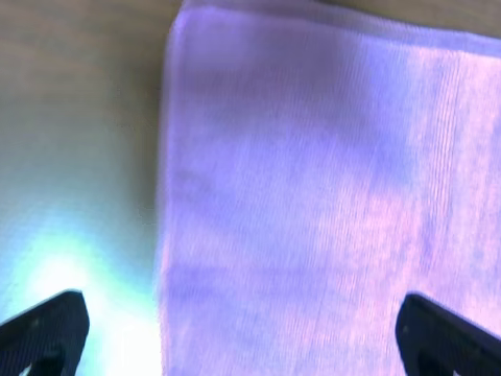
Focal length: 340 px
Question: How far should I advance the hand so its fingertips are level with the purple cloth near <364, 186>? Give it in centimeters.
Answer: About 11 cm, forward only.

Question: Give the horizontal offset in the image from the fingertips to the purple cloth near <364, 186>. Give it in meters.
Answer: That's 0.08 m to the right.

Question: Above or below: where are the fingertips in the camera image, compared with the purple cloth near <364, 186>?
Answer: In the camera image, the fingertips are below the purple cloth near <364, 186>.

